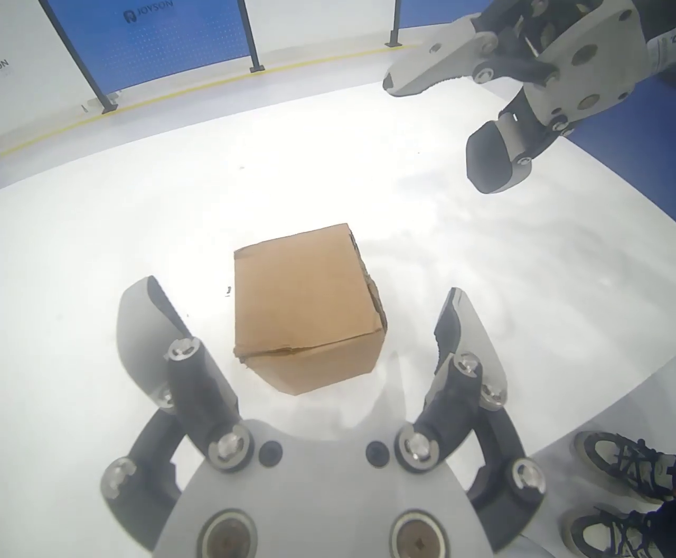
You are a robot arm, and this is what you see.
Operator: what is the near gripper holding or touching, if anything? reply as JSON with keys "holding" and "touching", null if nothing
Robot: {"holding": null, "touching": null}
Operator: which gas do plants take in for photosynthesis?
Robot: Carbon dioxide
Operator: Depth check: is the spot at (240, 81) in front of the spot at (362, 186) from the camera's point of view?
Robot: nope
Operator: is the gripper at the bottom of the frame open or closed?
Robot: Open, fingers spread apart
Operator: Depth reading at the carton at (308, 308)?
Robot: roughly 14.2 cm
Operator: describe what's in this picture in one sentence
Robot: A wrist camera looks past an open gripper at a brown cardboard box on a white surface, with a second gripper at the upper right and someone's dark sneakers at the lower right.
